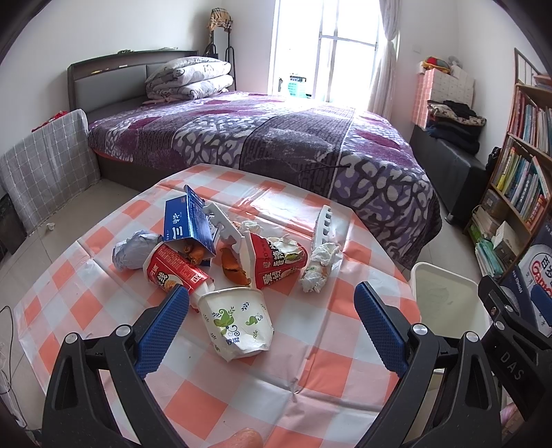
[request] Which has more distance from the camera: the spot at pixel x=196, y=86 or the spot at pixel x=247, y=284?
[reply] The spot at pixel x=196, y=86.
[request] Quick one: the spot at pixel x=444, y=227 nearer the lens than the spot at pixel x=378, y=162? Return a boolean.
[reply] False
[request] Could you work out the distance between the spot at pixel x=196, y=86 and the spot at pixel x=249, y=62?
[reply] 48.2in.
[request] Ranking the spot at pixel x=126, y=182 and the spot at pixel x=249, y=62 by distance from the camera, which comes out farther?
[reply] The spot at pixel x=249, y=62.
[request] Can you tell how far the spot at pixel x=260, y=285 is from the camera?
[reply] 11.1in.
